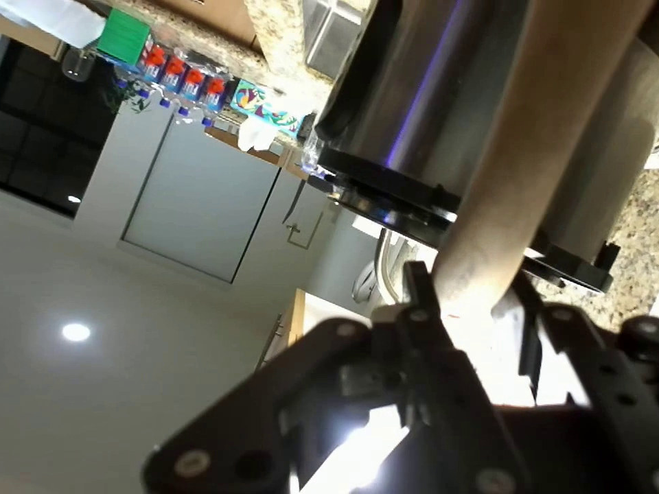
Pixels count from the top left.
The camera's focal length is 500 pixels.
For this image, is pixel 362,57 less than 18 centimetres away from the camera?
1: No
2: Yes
1
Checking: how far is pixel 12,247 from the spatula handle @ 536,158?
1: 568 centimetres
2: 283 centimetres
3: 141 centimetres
1
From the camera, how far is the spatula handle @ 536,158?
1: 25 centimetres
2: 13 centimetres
2
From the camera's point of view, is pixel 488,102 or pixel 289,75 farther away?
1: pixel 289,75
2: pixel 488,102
1
